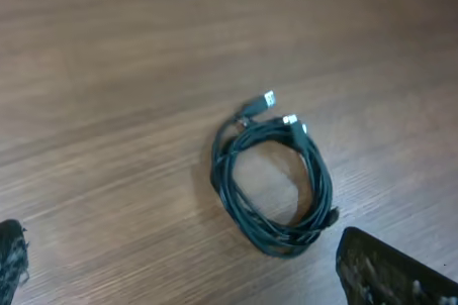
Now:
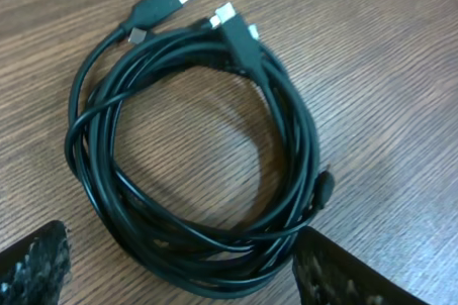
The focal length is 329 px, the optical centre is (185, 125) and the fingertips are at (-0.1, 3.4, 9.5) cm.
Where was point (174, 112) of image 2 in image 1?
[256, 162]
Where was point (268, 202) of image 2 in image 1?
[303, 216]
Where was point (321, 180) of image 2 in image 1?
[331, 212]
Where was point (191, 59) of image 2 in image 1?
[272, 137]
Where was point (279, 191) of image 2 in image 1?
[309, 212]
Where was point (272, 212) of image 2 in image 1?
[304, 221]
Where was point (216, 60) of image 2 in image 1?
[284, 140]
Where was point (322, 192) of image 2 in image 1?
[331, 218]
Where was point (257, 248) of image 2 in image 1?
[294, 238]
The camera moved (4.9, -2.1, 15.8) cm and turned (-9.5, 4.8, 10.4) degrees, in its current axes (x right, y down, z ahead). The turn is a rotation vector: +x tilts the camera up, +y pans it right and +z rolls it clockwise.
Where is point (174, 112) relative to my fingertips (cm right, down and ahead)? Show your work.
In image 1: (256, 162)
Lens distortion: small
With the camera's turn undone = (256, 162) rotated by (9.5, -4.8, -10.4) degrees = (228, 97)
Parallax in x = 228 − 174 = 54 px
Pixels from centre = 228 − 185 = 43 px
Depth = (focal length × move right − pixels from centre × move ahead) ÷ parallax = (329 × 4.9 − 43 × 15.8) ÷ 54 = (1612.1 − 679.4) ÷ 54 = 932.7 ÷ 54 = 17.3 cm
Right of the camera = (x − centre x) × depth ÷ focal length = (174 − 185) × 17.3 ÷ 329 = -0.6 cm
Down from the camera = (y − centre y) × depth ÷ focal length = (112 − 125) × 17.3 ÷ 329 = -0.7 cm
Offset = (right, down, depth) − fingertips = (-0.6, -0.7, 17.3) − (-0.1, 3.4, 9.5) = (-0.5, -4.1, 7.8) cm
Would closing now pinch that exact spot? no
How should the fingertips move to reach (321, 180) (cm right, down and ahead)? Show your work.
In image 1: (331, 212)
Lens distortion: small
With the camera's turn undone = (331, 212) rotated by (9.5, -4.8, -10.4) degrees = (304, 130)
Parallax in y = 130 − 180 = -50 px
Pixels from centre = 130 − 125 = 5 px
Depth = (focal length × move down − pixels from centre × move ahead) ÷ parallax = (329 × (-2.1) − 5 × 15.8) ÷ (-50) = (-690.9 − 79) ÷ (-50) = -769.9 ÷ (-50) = 15.4 cm
Right of the camera = (x − centre x) × depth ÷ focal length = (321 − 185) × 15.4 ÷ 329 = 6.4 cm
Down from the camera = (y − centre y) × depth ÷ focal length = (180 − 125) × 15.4 ÷ 329 = 2.6 cm
Offset = (right, down, depth) − fingertips = (6.4, 2.6, 15.4) − (-0.1, 3.4, 9.5) = (6.5, -0.8, 5.9) cm
Would closing now pinch that exact spot? no
